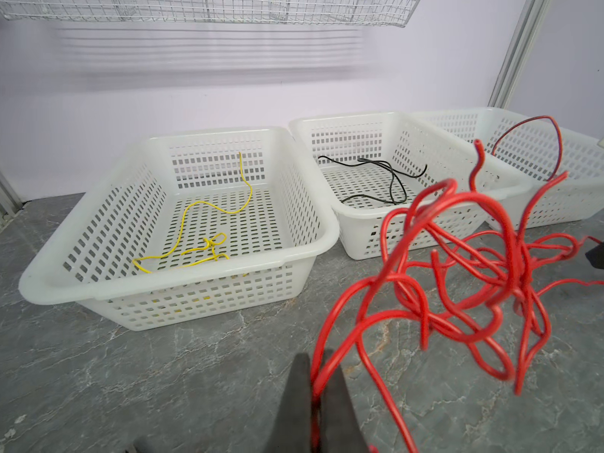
| foreground pick, pixel (565, 134) vs pixel (20, 429) | pixel (20, 429) |
| pixel (59, 48) z distance from camera | 427 millimeters |
| distance from camera to pixel (274, 246) | 374 millimeters |
| Euclidean pixel (242, 347)–pixel (274, 246) | 141 millimeters |
| camera depth of pixel (157, 71) | 480 millimeters |
